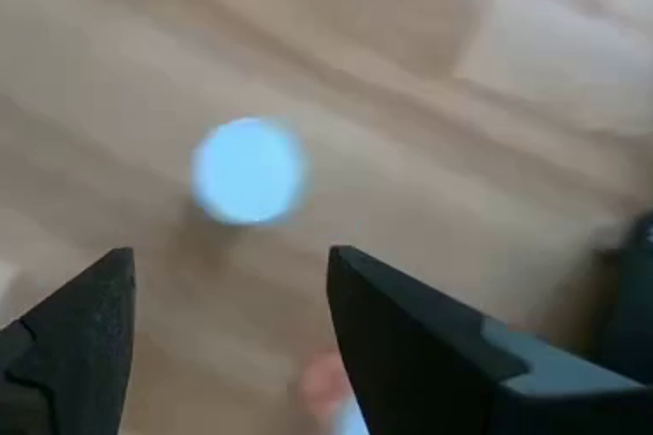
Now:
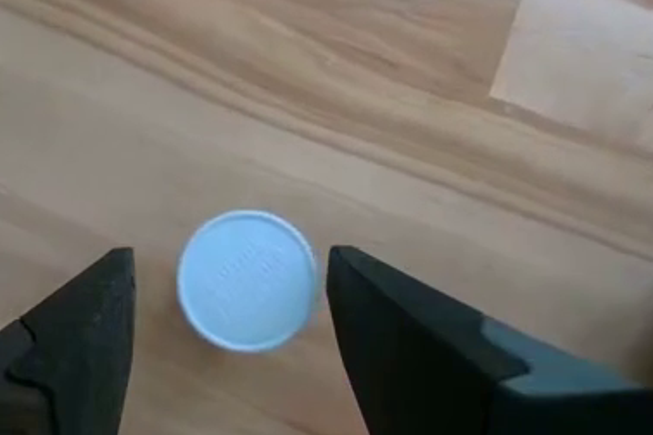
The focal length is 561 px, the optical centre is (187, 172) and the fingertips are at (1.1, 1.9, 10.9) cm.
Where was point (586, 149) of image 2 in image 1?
[532, 123]
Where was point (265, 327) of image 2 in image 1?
[266, 201]
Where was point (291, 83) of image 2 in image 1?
[293, 50]
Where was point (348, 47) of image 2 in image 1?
[342, 27]
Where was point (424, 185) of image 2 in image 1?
[396, 142]
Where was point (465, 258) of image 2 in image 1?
[429, 206]
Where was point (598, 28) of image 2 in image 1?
[548, 28]
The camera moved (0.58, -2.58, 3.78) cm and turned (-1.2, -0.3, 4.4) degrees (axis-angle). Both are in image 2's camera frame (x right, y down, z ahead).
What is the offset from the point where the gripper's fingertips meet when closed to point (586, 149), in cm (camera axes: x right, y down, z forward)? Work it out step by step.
Match in image 1: (532, 123)
Lens distortion: small
With the camera's turn undone = (532, 123) rotated by (1.2, 0.3, -4.4) degrees = (532, 84)
Shift in y = 84 − 149 = -65 px
Pixels from centre = 84 − 172 = -88 px
Depth = (focal length × move down − pixels from centre × move ahead) / shift = (561 × (-2.58) − (-88) × 3.78) / (-65) = (-1447.38 − (-332.64)) / (-65) = -1114.74 / (-65) = 17.1 cm
Right of the camera ≈ 12.3 cm
Down from the camera ≈ -0.7 cm
From the fingertips = (right, down, depth) − fingertips = (12.3, -0.7, 17.1) − (1.1, 1.9, 10.9) = (11.2, -2.6, 6.2) cm
Is that point where the fingertips would close? no
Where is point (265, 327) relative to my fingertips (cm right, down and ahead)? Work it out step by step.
Match in image 1: (266, 201)
Lens distortion: small
With the camera's turn undone = (266, 201) rotated by (1.2, 0.3, -4.4) degrees = (270, 183)
Shift in y = 183 − 327 = -144 px
Pixels from centre = 183 − 172 = 11 px
Depth = (focal length × move down − pixels from centre × move ahead) / shift = (561 × (-2.58) − 11 × 3.78) / (-144) = (-1447.38 − 41.58) / (-144) = -1488.96 / (-144) = 10.3 cm
Right of the camera = (x − centre x) × depth / focal length = (265 − 187) × 10.3 / 561 = 1.4 cm
Down from the camera = (y − centre y) × depth / focal length = (327 − 172) × 10.3 / 561 = 2.8 cm
From the fingertips = (right, down, depth) − fingertips = (1.4, 2.8, 10.3) − (1.1, 1.9, 10.9) = (0.3, 0.9, -0.6) cm
Is that point where the fingertips would close? yes
